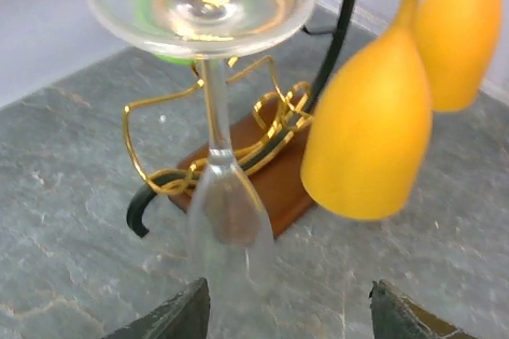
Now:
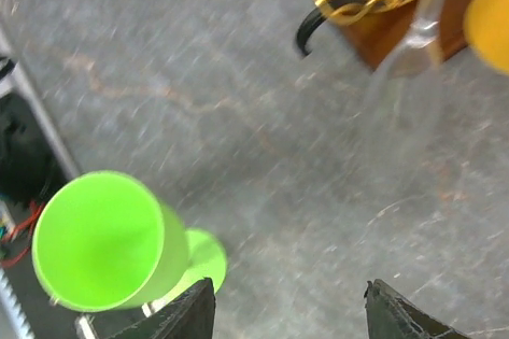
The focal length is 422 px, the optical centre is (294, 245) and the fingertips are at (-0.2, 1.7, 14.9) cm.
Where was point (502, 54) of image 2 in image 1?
[342, 202]
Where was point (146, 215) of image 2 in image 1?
out of view
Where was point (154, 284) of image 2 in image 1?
out of view
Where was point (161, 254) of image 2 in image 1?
out of view
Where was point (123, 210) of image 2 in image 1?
out of view
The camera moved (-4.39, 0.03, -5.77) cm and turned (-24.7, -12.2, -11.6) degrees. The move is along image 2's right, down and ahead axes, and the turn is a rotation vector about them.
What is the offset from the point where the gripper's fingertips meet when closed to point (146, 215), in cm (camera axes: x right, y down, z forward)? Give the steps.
In image 1: out of view, so can't triangulate
Estimated depth: about 31.2 cm
Right of the camera = (x - centre x) * depth / focal length = (146 - 294) * 31.2 / 422 = -10.9 cm
Down from the camera = (y - centre y) * depth / focal length = (215 - 245) * 31.2 / 422 = -2.2 cm
Offset = (right, down, depth) - fingertips = (-10.9, -2.2, 31.2) - (-0.2, 1.7, 14.9) = (-10.7, -3.9, 16.3) cm
Would closing now pinch that exact spot? no
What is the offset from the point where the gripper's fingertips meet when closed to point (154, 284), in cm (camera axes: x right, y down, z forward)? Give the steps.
In image 1: out of view, so can't triangulate
Estimated depth: about 25.6 cm
Right of the camera = (x - centre x) * depth / focal length = (154 - 294) * 25.6 / 422 = -8.5 cm
Down from the camera = (y - centre y) * depth / focal length = (284 - 245) * 25.6 / 422 = 2.4 cm
Offset = (right, down, depth) - fingertips = (-8.5, 2.4, 25.6) - (-0.2, 1.7, 14.9) = (-8.3, 0.7, 10.7) cm
Would closing now pinch that exact spot? no
